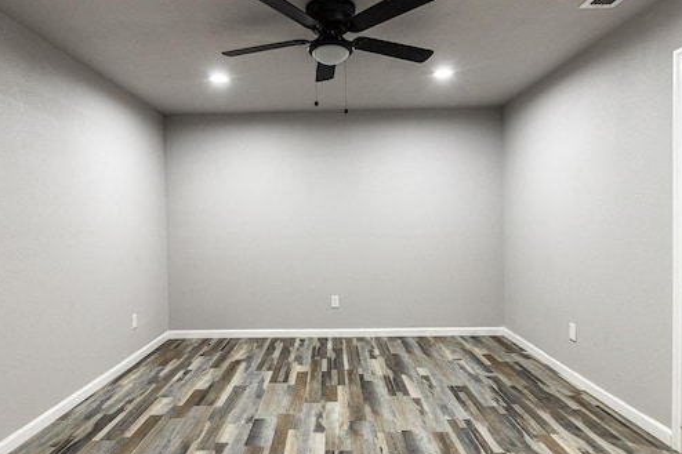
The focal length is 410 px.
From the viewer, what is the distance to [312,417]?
266cm

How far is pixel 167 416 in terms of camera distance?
2.72 m

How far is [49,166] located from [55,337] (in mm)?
1148

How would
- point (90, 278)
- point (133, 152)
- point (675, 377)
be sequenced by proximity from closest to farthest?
point (675, 377) → point (90, 278) → point (133, 152)

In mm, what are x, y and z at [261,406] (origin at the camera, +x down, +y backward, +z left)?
(1237, -2841, 546)

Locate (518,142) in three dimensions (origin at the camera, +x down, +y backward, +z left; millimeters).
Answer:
(-867, -4174, -1826)

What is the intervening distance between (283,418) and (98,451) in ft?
3.39

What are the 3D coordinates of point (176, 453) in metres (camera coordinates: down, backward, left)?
(1.24, -2.26, 0.90)

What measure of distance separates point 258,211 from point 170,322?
63.3 inches

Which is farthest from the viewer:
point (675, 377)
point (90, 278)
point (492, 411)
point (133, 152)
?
point (133, 152)

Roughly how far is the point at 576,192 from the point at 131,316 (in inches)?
157

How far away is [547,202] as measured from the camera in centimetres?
360

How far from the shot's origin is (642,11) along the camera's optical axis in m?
2.41

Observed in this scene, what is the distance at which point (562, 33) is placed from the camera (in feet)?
8.92

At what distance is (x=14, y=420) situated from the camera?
2.40m

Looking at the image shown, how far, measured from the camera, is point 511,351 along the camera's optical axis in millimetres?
4007

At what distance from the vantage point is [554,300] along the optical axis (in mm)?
3487

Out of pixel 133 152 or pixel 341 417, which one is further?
pixel 133 152

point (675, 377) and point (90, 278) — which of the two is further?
point (90, 278)

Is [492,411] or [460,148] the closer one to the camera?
[492,411]

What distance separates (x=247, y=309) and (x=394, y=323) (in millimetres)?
1663

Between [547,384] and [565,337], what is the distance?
1.39 ft

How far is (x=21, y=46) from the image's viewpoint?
2.55 meters
